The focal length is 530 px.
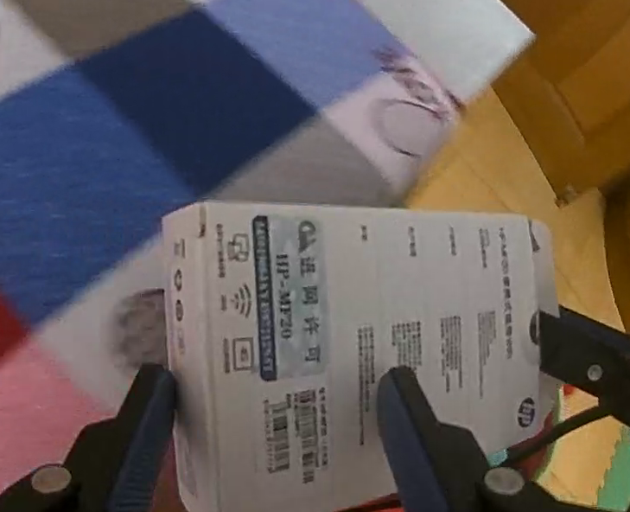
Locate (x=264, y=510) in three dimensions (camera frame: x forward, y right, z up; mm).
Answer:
(109, -10, -57)

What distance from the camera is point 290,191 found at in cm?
20.3

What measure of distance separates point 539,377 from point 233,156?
0.14m

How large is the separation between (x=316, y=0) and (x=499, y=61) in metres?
0.13

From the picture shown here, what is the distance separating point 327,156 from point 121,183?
0.282ft

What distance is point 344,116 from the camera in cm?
22.9

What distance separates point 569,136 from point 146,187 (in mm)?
1536

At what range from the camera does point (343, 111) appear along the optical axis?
23.0 cm

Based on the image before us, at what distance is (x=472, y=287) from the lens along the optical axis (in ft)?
0.50

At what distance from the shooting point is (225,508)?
0.10m

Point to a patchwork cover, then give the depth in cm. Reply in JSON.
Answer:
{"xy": [53, 101], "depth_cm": 17.3}

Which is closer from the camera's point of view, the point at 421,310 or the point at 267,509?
the point at 267,509

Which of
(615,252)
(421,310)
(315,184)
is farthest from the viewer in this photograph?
(615,252)

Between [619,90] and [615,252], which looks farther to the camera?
[615,252]

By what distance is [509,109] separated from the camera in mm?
1574

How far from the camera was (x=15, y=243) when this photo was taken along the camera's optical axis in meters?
0.15

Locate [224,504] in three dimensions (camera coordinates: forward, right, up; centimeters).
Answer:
(10.5, -1.9, -5.4)

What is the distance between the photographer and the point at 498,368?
6.06 inches

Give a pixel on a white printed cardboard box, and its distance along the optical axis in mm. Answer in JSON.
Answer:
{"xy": [355, 361], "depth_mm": 126}
